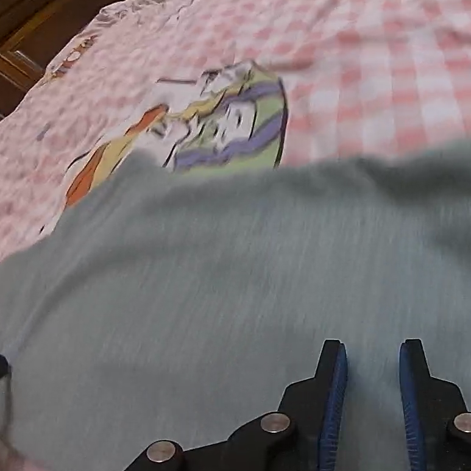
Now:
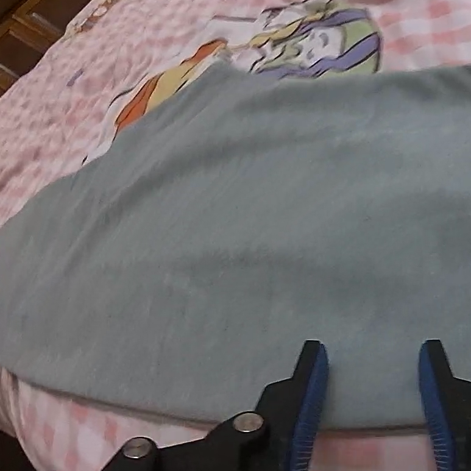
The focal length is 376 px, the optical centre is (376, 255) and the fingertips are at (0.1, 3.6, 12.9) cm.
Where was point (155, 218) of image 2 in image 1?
[78, 316]
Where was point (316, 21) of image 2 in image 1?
[234, 95]
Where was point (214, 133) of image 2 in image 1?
[123, 234]
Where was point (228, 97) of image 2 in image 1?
[136, 194]
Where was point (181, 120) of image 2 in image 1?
[102, 214]
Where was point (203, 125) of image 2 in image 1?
[116, 225]
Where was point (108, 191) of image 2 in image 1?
[50, 277]
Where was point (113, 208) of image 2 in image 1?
[51, 297]
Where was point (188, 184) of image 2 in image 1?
[105, 285]
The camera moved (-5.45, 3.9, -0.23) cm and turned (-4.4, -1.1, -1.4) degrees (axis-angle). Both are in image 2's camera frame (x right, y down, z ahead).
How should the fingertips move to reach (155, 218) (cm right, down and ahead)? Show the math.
In image 1: (78, 316)
Lens distortion: too large to triangulate
Estimated depth: about 17.7 cm
Right of the camera: about -11.9 cm
Down from the camera: about -2.0 cm
Offset = (right, down, depth) - fingertips = (-11.9, -2.0, 17.7) - (0.1, 3.6, 12.9) = (-12.0, -5.6, 4.8) cm
Would the fingertips close on that exact spot? no
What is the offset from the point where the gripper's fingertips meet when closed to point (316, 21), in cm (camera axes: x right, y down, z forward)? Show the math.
In image 1: (234, 95)
Lens distortion: too large to triangulate
Estimated depth: about 25.6 cm
Right of the camera: about -4.8 cm
Down from the camera: about -18.7 cm
Offset = (right, down, depth) - fingertips = (-4.8, -18.7, 25.6) - (0.1, 3.6, 12.9) = (-4.9, -22.3, 12.7) cm
Would the fingertips close on that exact spot? no
